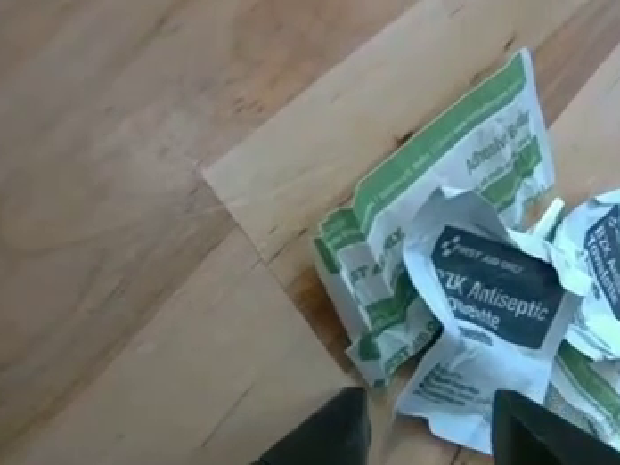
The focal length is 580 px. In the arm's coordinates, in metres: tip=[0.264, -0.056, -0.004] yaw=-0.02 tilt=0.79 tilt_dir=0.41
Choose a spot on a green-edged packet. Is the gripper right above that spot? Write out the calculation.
Green-edged packet: at (421, 187)
Going straight down, the gripper lands at: (408, 414)
Offset right in the picture ≈ 0.001 m
Offset up in the picture ≈ 0.043 m
Picture right, in the arm's axes = (cos(yaw), sin(yaw)) = (cos(-0.02), sin(-0.02)) = (1.000, -0.020)
Picture up, in the arm's axes = (-sin(yaw), cos(yaw)) = (0.020, 1.000)
Move = offset right * picture right + offset up * picture up = 0.001 * (1.000, -0.020) + 0.043 * (0.020, 1.000) = (0.002, 0.043) m
Goal = tip + move = (0.264, -0.056) + (0.002, 0.043) = (0.266, -0.013) m
Length of the move = sqrt(0.002^2 + 0.043^2) = 0.043 m
Lined up (within 0.02 m)? 0.043 >= 0.02, so no
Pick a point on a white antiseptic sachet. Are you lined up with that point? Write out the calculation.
White antiseptic sachet: at (485, 303)
Going straight down, the gripper lands at: (408, 414)
Offset right in the picture ≈ 0.019 m
Offset up in the picture ≈ 0.021 m
Picture right, in the arm's axes = (cos(yaw), sin(yaw)) = (cos(-0.02), sin(-0.02)) = (1.000, -0.020)
Picture up, in the arm's axes = (-sin(yaw), cos(yaw)) = (0.020, 1.000)
Move = offset right * picture right + offset up * picture up = 0.019 * (1.000, -0.020) + 0.021 * (0.020, 1.000) = (0.019, 0.021) m
Goal = tip + move = (0.264, -0.056) + (0.019, 0.021) = (0.283, -0.035) m
Length of the move = sqrt(0.019^2 + 0.021^2) = 0.028 m
Lined up (within 0.02 m)? 0.028 >= 0.02, so no
